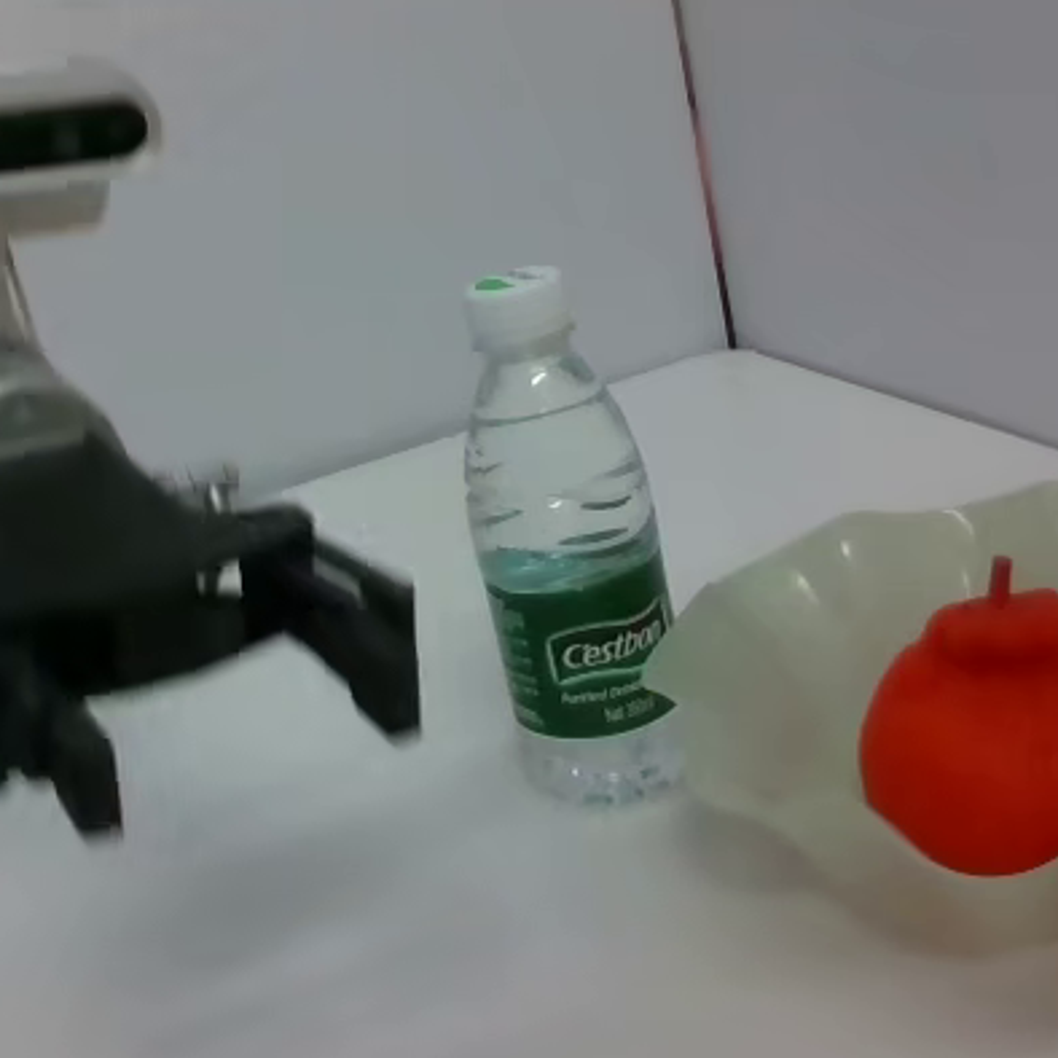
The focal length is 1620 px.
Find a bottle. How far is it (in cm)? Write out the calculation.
Pixel: (570, 549)
Endpoints: (507, 273), (624, 800)
Size in the image = sqrt((624 - 507)**2 + (800 - 273)**2) = 540 px
Physical size ~ 18.5 cm
Depth = focal length * physical size / size in the image = 1620 * 18.5 / 540 = 55.5 cm
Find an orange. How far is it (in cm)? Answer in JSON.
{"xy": [1011, 739], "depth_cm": 44.3}
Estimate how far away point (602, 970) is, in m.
0.476
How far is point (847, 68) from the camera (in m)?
0.811
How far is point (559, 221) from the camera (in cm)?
96.9
